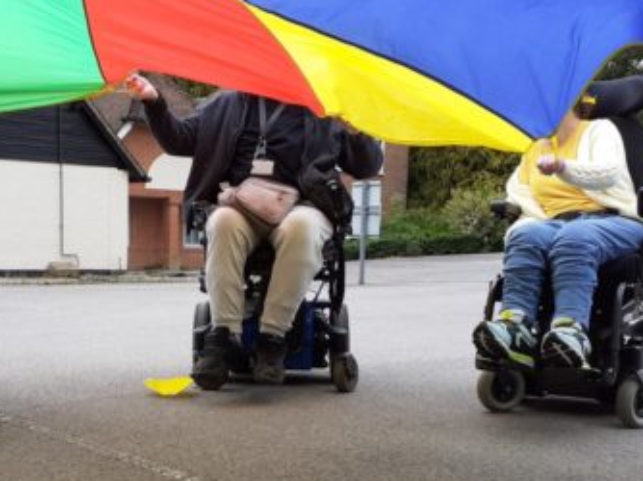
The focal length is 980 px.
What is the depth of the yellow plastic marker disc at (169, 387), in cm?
581.2
